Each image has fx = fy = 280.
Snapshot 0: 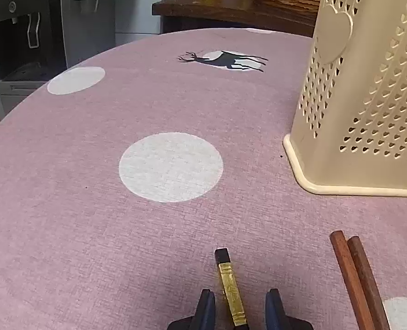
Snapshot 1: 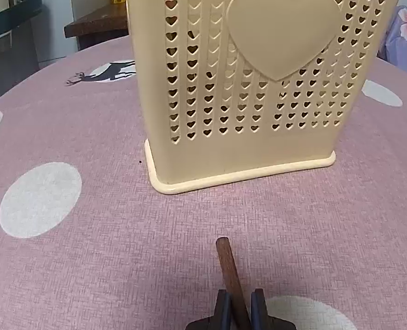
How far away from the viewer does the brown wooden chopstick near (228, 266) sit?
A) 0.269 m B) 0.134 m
B

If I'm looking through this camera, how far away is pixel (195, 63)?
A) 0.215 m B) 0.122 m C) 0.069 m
B

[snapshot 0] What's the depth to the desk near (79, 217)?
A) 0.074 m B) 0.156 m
B

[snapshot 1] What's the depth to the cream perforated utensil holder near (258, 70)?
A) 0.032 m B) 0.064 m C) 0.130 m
C

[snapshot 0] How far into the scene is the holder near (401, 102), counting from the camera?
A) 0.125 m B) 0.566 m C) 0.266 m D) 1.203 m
A

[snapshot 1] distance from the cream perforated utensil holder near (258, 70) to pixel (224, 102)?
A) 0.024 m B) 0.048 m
A

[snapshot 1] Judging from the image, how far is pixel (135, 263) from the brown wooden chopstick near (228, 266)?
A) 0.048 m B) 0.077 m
A

